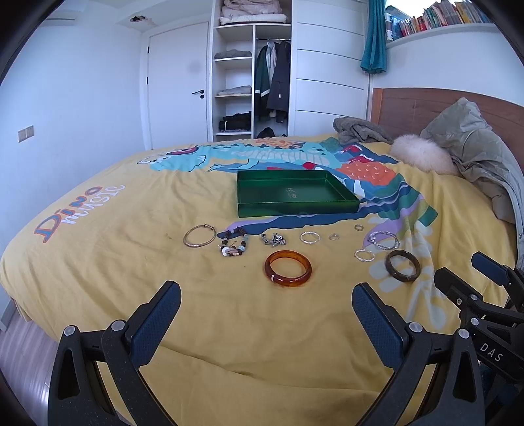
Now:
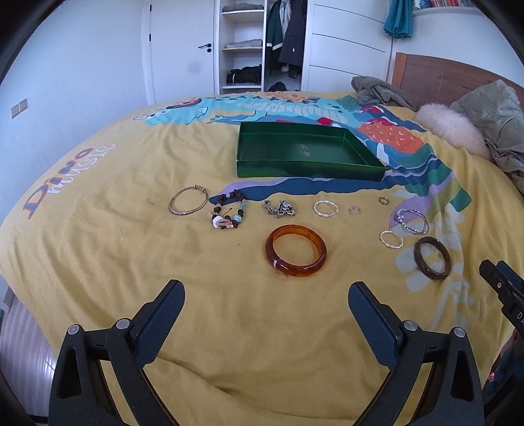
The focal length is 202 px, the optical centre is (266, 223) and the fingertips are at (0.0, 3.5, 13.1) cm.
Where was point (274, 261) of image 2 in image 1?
[271, 276]
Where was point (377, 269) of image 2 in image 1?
[354, 278]
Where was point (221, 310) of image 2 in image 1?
[235, 315]
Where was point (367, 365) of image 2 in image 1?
[354, 350]
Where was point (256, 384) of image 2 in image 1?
[264, 365]
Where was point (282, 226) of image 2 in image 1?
[276, 252]
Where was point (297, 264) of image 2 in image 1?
[290, 277]
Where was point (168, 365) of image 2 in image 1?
[191, 359]
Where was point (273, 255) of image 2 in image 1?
[271, 272]
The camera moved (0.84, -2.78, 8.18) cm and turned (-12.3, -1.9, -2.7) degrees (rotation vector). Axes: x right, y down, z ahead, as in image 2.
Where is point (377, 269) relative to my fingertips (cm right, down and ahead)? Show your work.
In image 1: (354, 278)
Lens distortion: significant, but it mostly cancels in the depth
Corrected for the turn = (354, 278) rotated by (12.3, 1.9, 2.7) degrees = (357, 238)
Disparity in y = 238 − 269 = -31 px
Pixels from centre = 238 − 223 = 15 px
Depth = (focal length × move down − pixels from centre × move ahead) ÷ disparity = (202 × (-2.78) − 15 × 8.18) ÷ (-31) = (-561.56 − 122.7) ÷ (-31) = -684.26 ÷ (-31) = 22.1 cm
Right of the camera ≈ 13.8 cm
Down from the camera ≈ 5.7 cm
Offset = (right, down, depth) − fingertips = (13.8, 5.7, 22.1) − (0.0, 3.5, 13.1) = (13.8, 2.2, 9.0) cm
If I closed now, would that point be between the fingertips? no
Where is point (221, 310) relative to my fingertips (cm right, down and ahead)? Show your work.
In image 1: (235, 315)
Lens distortion: small
Corrected for the turn = (235, 315) rotated by (12.3, 1.9, 2.7) degrees = (241, 265)
Disparity in y = 265 − 310 = -45 px
Pixels from centre = 265 − 223 = 42 px
Depth = (focal length × move down − pixels from centre × move ahead) ÷ disparity = (202 × (-2.78) − 42 × 8.18) ÷ (-45) = (-561.56 − 343.56) ÷ (-45) = -905.12 ÷ (-45) = 20.1 cm
Right of the camera ≈ -4.8 cm
Down from the camera ≈ 9.5 cm
Offset = (right, down, depth) − fingertips = (-4.8, 9.5, 20.1) − (0.0, 3.5, 13.1) = (-4.8, 6.0, 7.0) cm
If I closed now, would that point be between the fingertips? no
